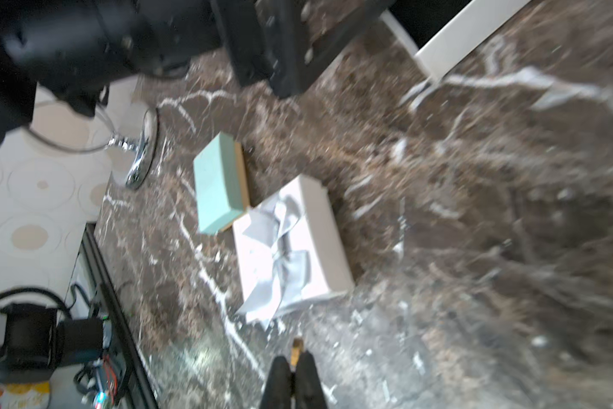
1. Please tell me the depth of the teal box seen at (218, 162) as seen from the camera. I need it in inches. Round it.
Close to 11 inches.
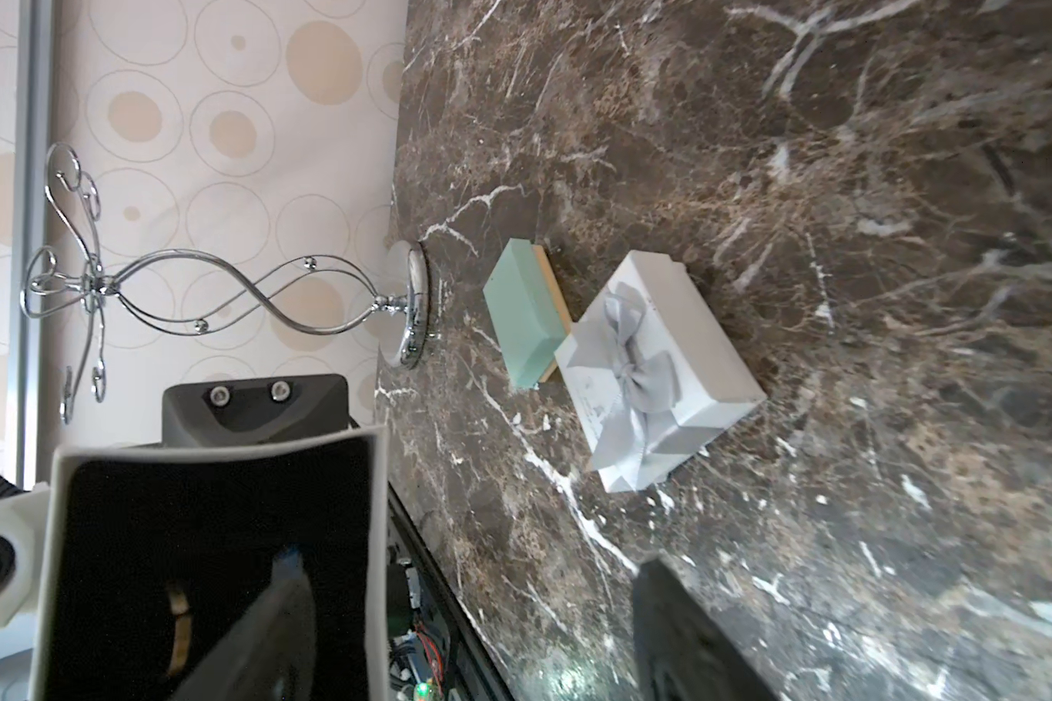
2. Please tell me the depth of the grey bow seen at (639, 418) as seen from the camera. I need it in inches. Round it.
Close to 8 inches.
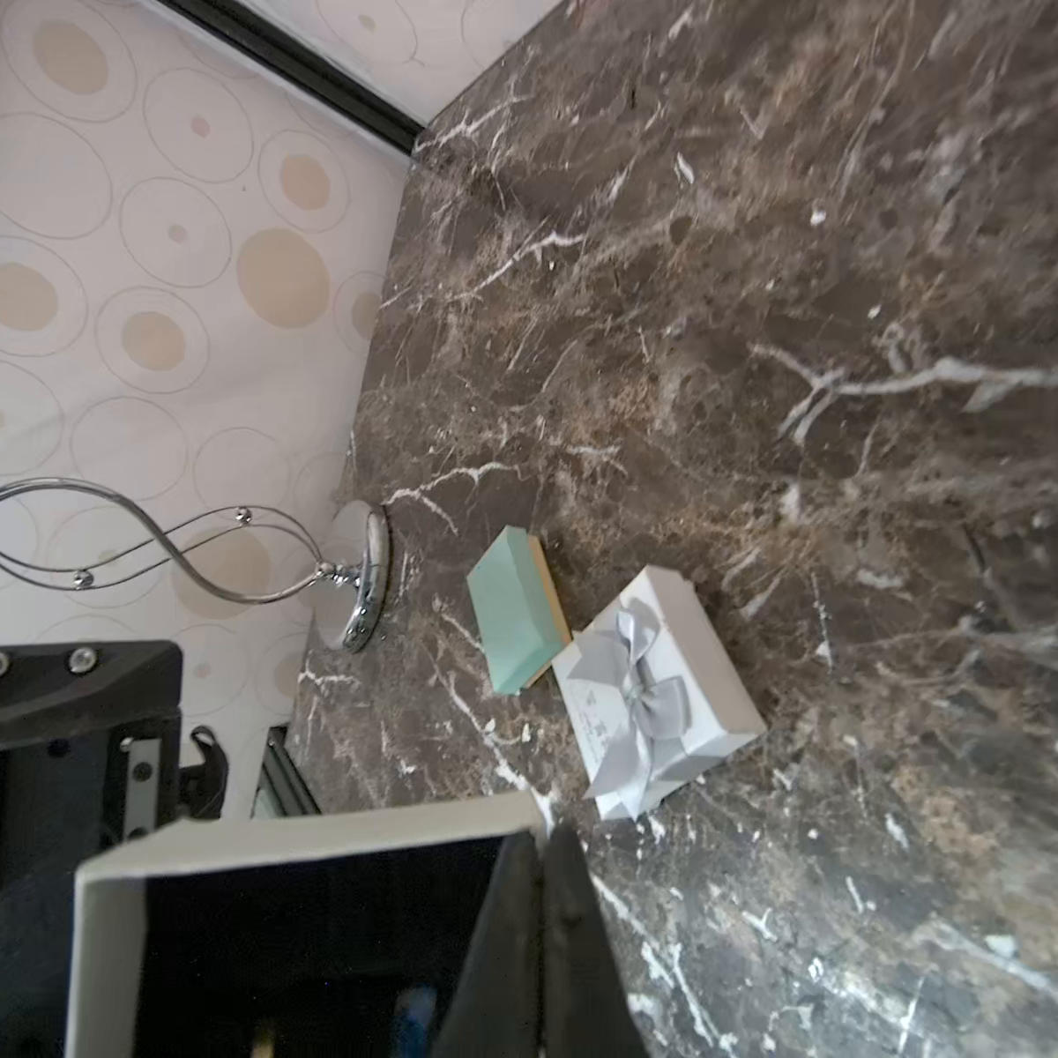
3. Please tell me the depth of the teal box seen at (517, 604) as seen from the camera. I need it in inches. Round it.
Close to 14 inches.
